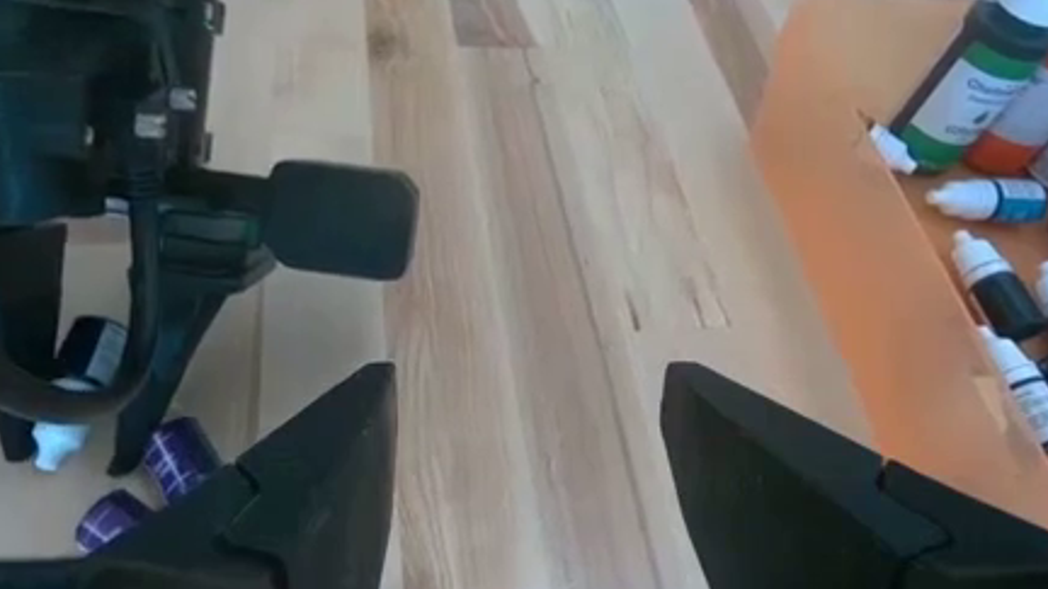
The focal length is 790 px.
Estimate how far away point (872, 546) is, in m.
0.061
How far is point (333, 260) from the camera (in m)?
0.221
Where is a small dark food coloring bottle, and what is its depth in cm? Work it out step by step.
Position in the image: (1005, 301)
Edge pixels: (959, 231), (1027, 337)
Size in the image = √((1027 − 959)² + (337 − 231)²) = 126 px
Actual size ≈ 4.9 cm
Distance from the camera = focal length × actual size / size in the image = 790 × 4.9 / 126 = 30.7 cm
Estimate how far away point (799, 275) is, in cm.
32.0
